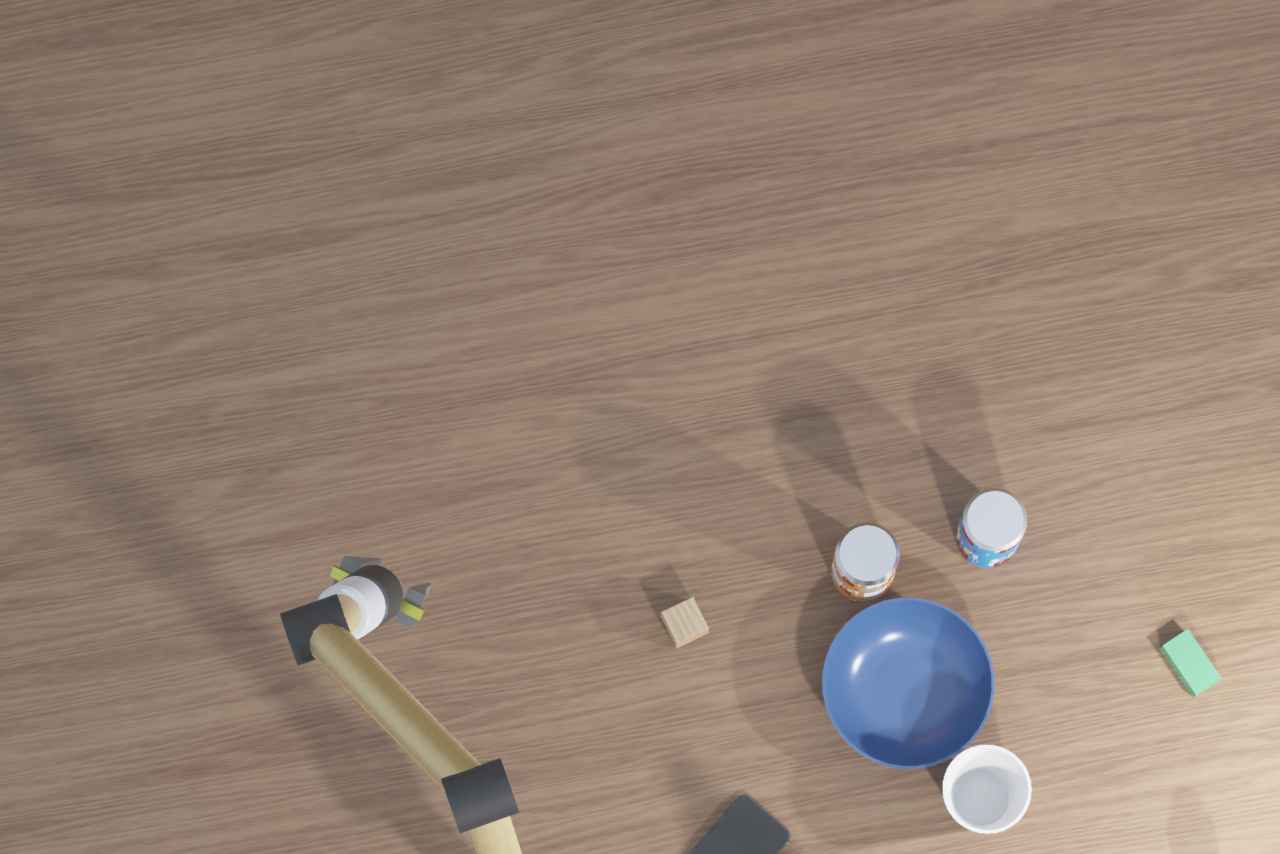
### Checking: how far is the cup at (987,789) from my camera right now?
5.00 meters

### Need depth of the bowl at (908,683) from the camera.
5.02 meters

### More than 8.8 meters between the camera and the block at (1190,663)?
no

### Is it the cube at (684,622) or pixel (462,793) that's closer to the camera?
pixel (462,793)

